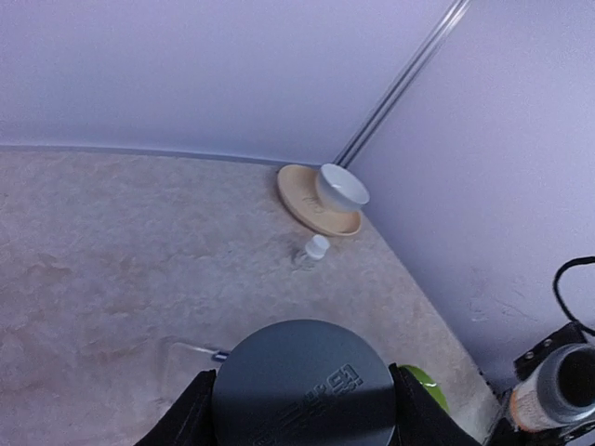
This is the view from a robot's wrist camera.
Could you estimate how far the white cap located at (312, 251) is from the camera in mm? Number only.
495
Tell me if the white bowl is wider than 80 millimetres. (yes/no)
Yes.
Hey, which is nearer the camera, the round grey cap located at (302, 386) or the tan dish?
round grey cap
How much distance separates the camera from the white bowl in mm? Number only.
685
